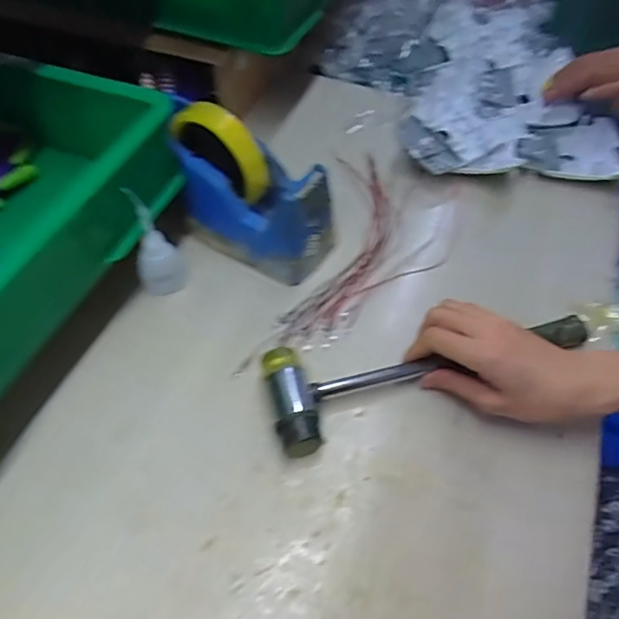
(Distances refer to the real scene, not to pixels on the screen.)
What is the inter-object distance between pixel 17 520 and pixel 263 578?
0.170 metres

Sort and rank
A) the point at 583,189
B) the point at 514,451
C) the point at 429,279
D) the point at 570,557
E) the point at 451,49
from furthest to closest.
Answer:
1. the point at 451,49
2. the point at 583,189
3. the point at 429,279
4. the point at 514,451
5. the point at 570,557

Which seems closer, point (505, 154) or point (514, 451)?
point (514, 451)

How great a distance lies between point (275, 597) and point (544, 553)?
178 millimetres

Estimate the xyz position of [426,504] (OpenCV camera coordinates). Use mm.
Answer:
(81, 135, 358)

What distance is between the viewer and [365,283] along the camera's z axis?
18.40 inches

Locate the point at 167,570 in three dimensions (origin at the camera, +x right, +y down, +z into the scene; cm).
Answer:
(-9.2, 16.8, 33.4)

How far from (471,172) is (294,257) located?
222 millimetres

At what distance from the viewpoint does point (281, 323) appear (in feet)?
1.452

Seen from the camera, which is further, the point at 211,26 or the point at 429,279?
the point at 211,26

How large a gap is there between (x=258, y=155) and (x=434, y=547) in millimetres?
326

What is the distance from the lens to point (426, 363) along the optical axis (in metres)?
0.403

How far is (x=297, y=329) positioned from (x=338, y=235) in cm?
11.0

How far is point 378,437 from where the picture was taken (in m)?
0.387

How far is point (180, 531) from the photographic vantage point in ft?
1.151

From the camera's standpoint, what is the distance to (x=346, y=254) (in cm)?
49.6

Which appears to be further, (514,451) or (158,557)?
(514,451)

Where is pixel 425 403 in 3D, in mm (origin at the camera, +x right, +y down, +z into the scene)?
(90, 73, 403)

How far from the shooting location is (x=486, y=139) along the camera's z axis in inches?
21.43

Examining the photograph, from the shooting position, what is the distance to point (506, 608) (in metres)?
0.326

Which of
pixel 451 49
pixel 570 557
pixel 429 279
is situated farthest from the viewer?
pixel 451 49

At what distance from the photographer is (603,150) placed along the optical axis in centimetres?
56.5

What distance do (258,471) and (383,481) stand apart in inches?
3.54
